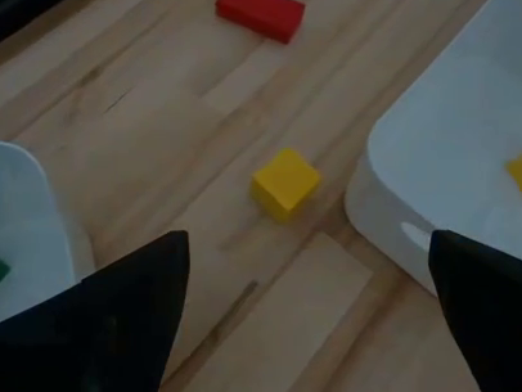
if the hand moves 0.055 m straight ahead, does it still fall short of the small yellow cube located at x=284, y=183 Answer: Yes.
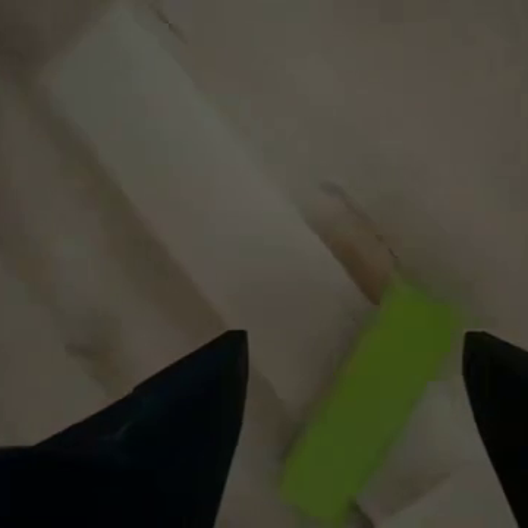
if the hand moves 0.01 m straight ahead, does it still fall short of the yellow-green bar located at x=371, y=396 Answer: Yes.
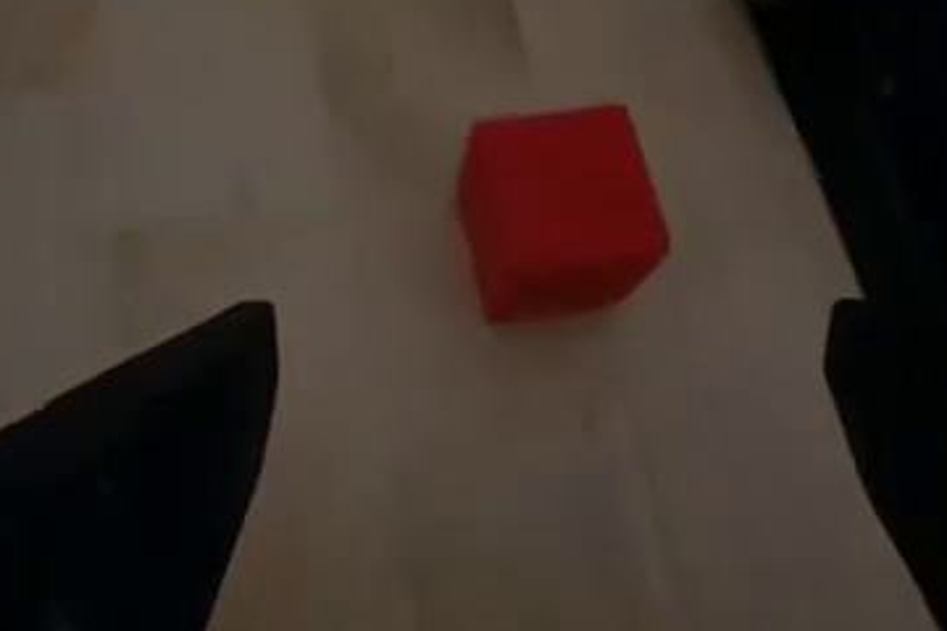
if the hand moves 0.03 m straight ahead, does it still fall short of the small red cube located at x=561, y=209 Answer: Yes.
